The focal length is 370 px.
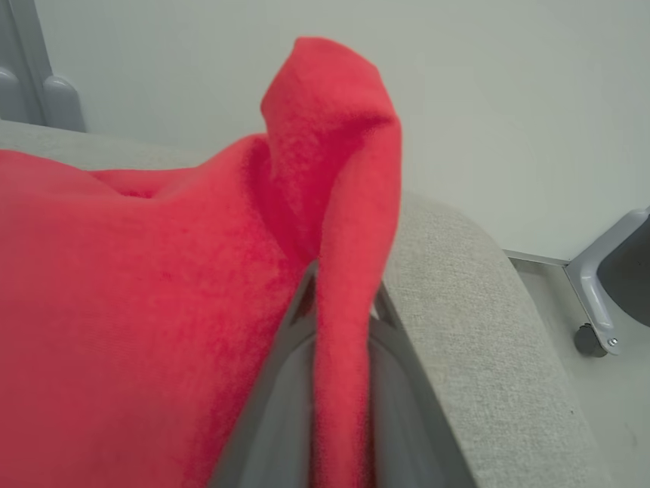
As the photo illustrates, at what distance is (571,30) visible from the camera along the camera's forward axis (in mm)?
456

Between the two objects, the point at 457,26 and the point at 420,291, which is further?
the point at 457,26

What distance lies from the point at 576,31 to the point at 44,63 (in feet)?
2.208

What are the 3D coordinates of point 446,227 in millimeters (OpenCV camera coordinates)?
(99, -13, 305)

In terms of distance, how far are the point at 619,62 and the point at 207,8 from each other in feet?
1.774

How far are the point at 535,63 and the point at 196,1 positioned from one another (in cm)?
43.3

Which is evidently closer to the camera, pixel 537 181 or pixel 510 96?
pixel 510 96

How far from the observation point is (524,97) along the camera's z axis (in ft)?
1.722

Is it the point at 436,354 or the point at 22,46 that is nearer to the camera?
the point at 436,354

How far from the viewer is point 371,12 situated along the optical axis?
43.1cm

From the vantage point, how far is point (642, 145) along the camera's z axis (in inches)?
23.57

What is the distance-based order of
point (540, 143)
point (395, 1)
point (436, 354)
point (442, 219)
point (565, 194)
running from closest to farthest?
1. point (436, 354)
2. point (442, 219)
3. point (395, 1)
4. point (540, 143)
5. point (565, 194)

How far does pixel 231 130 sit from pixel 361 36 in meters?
0.219

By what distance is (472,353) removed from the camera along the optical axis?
21.4 cm

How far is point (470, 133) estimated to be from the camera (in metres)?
0.566

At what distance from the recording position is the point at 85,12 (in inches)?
16.38

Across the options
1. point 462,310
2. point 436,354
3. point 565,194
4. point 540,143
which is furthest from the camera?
point 565,194

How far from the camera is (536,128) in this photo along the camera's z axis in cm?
56.4

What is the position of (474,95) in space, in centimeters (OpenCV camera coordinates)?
(21.0, -20.9, 51.9)

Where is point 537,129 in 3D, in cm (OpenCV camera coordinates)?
(32.8, -17.6, 56.6)

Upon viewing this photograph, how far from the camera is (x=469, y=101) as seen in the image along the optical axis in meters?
0.526

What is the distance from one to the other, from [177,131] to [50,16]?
0.188 meters
